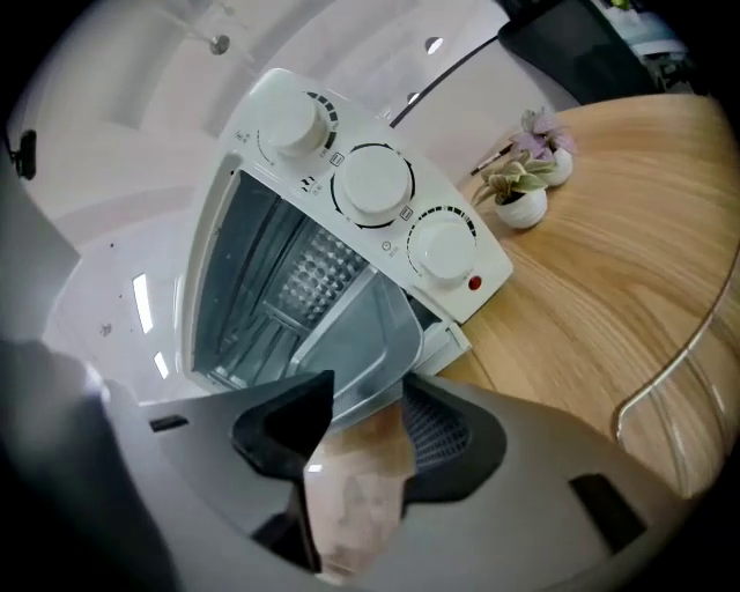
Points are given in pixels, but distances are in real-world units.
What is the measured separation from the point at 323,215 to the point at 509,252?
0.198 metres

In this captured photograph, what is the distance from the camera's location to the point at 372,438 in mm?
162

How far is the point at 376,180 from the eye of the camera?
9.1cm

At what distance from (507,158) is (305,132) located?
0.424 meters

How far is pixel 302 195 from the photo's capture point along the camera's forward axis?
0.101 metres

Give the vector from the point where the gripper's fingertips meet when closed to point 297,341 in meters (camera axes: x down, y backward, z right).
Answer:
(0.080, -0.299, -0.173)

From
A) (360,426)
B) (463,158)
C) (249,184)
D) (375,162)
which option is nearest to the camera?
(375,162)

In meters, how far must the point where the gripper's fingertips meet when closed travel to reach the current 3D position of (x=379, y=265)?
0.074

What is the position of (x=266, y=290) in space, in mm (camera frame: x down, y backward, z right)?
(6, -386, -251)

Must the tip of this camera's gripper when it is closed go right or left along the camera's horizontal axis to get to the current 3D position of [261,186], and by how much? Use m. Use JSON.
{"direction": "left", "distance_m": 0.087}

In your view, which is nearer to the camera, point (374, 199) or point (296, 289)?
point (374, 199)

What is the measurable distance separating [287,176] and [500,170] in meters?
0.190

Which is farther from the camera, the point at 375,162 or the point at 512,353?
the point at 512,353

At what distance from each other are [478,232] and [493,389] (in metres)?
0.120

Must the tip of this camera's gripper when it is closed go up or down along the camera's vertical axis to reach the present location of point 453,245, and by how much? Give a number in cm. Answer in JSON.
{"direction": "up", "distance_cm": 8.2}

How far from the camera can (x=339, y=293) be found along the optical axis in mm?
406

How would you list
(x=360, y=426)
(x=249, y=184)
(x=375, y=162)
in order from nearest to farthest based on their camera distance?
(x=375, y=162) → (x=249, y=184) → (x=360, y=426)

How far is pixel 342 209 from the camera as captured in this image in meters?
0.104

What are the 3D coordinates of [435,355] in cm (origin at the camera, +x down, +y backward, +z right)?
(6.0, -14.4, 5.8)

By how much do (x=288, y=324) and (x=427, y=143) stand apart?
1.971 ft

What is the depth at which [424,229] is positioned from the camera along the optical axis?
4.29 inches

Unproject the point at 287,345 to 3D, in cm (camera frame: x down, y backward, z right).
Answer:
(13.5, -37.9, -19.6)

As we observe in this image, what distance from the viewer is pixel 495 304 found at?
14.9 centimetres

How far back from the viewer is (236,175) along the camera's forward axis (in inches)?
3.73

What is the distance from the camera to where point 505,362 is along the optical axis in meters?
0.111

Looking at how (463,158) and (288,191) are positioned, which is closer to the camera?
(288,191)
